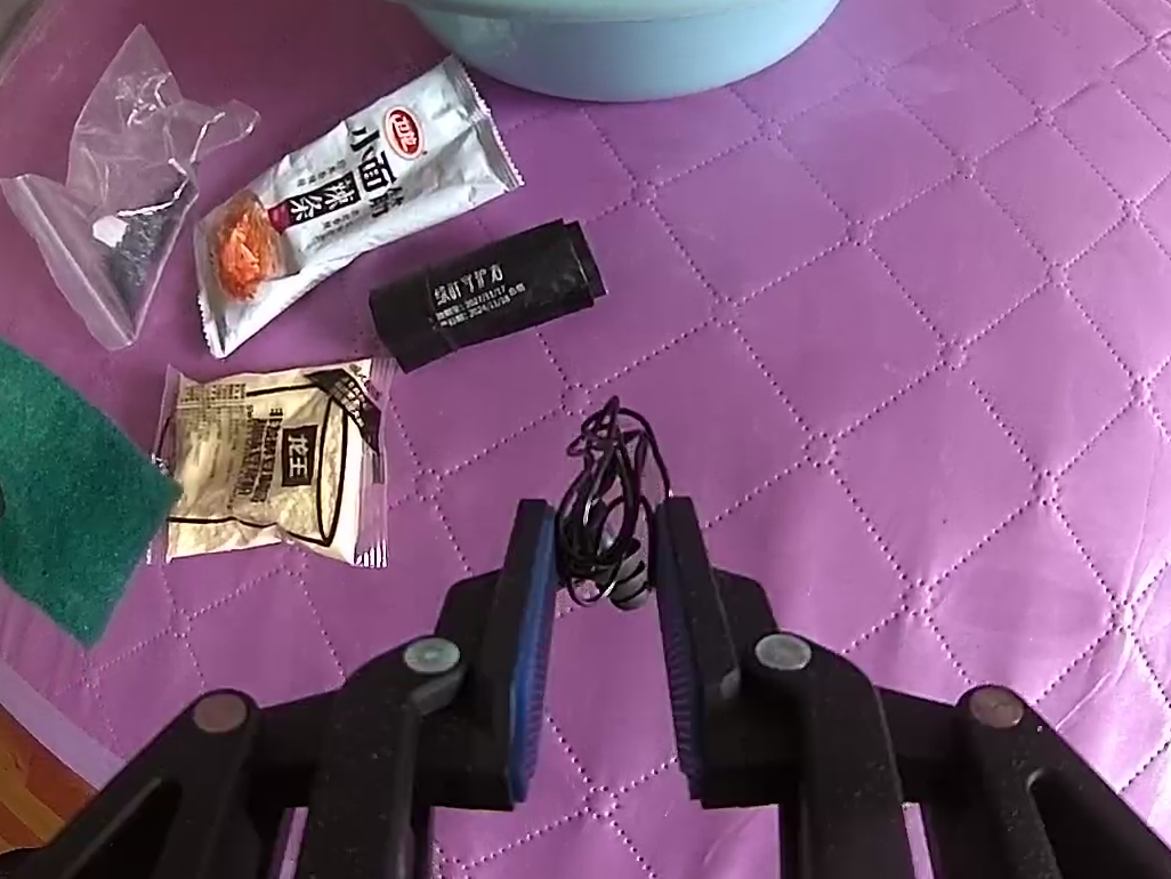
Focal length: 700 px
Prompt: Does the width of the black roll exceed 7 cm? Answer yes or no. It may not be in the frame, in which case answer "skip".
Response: no

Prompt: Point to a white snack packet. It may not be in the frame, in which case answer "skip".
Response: [345, 211]

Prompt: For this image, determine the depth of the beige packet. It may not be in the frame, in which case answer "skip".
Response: around 22.1 cm

